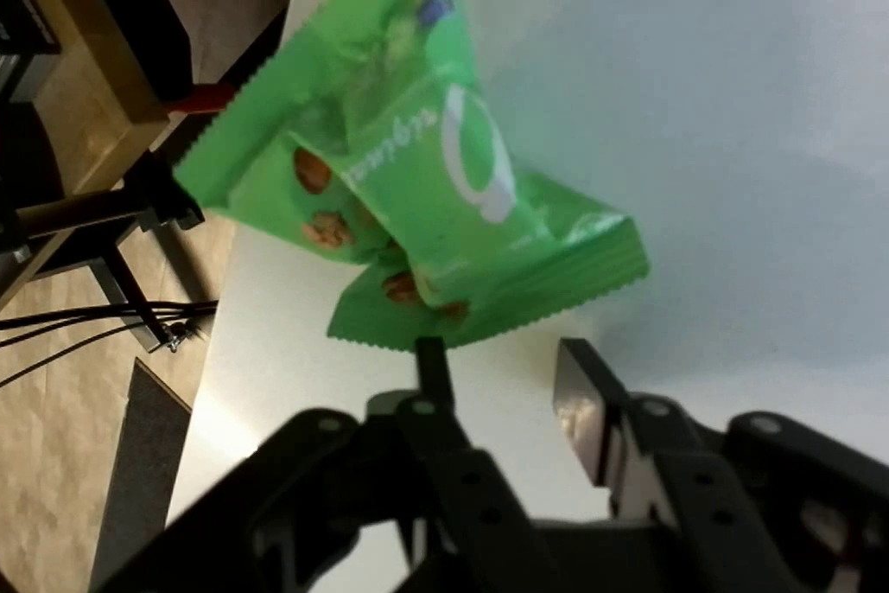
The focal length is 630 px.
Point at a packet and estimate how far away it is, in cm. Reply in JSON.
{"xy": [422, 200], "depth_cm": 14.2}
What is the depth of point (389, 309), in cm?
17.9
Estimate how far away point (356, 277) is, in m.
0.205
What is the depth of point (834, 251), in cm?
13.4
